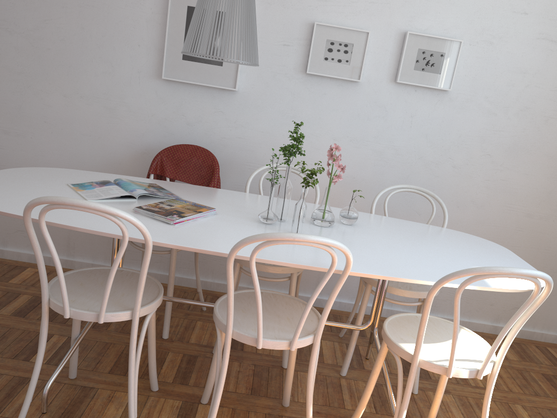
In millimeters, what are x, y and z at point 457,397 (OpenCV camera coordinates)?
(874, 878, 2359)

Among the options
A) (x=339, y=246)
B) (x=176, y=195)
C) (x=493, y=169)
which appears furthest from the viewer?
(x=493, y=169)

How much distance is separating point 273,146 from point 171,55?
77 centimetres

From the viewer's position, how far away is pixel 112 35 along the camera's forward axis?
273 centimetres

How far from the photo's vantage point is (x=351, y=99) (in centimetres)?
279

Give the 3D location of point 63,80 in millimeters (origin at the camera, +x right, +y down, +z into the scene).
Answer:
(-1244, -792, 2797)

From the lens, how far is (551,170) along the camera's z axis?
287 centimetres

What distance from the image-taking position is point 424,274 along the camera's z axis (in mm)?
1651

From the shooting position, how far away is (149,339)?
192 cm

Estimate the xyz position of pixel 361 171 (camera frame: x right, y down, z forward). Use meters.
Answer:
(0.50, -0.28, 2.89)

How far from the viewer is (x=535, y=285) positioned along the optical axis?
4.76 feet

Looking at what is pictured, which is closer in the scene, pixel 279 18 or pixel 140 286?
pixel 140 286

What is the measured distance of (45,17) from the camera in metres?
2.71

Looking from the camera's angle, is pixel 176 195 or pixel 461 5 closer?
pixel 176 195

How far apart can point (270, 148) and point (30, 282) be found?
5.27 ft

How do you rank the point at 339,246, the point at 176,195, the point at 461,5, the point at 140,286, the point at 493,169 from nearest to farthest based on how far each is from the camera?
the point at 339,246 < the point at 140,286 < the point at 176,195 < the point at 461,5 < the point at 493,169

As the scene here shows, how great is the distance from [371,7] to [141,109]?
56.3 inches

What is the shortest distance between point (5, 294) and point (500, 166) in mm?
2908

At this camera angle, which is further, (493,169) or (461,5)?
(493,169)

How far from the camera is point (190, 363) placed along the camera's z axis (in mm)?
2280

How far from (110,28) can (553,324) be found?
327cm

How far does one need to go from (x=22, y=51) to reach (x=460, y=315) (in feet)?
10.2

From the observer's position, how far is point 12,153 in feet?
9.56
